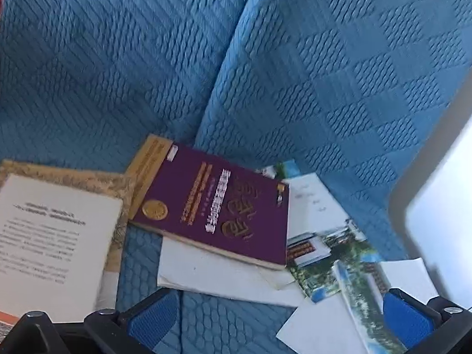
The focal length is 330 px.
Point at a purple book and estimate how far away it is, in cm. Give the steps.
Position in the image: (193, 196)
Endpoints: (135, 176), (286, 227)
Size in pixels = √((286 - 135)² + (227 - 176)²) = 159 px
Physical size ≈ 21.0 cm
Depth = focal length · physical size / size in pixels = 330 · 21.0 / 159 = 43.6 cm
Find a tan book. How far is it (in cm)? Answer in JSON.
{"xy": [86, 179], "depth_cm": 34.5}
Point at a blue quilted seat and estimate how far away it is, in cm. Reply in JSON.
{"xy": [324, 48], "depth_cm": 38.8}
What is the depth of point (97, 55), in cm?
36.3
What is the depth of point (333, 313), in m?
0.396
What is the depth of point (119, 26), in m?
0.345
